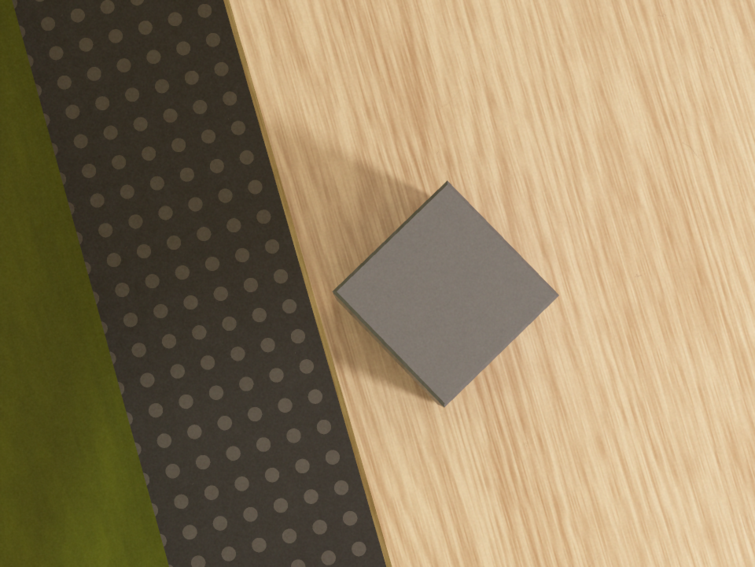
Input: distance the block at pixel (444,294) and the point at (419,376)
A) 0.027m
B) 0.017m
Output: A)
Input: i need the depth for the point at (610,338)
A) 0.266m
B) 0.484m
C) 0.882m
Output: B)
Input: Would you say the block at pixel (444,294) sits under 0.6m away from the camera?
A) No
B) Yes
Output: B)
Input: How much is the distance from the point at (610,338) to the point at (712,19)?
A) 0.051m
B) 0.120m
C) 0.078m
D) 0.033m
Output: B)
